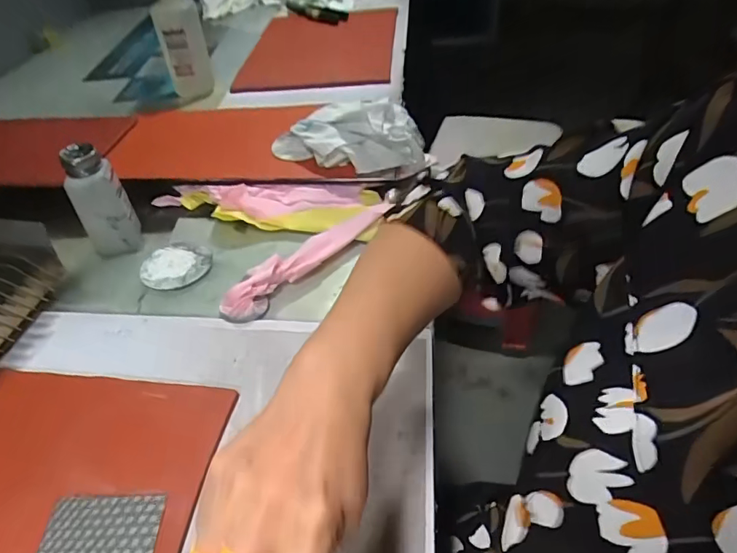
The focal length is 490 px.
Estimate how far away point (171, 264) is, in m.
0.576
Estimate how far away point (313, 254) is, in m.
0.528
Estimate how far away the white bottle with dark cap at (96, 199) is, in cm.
57.5
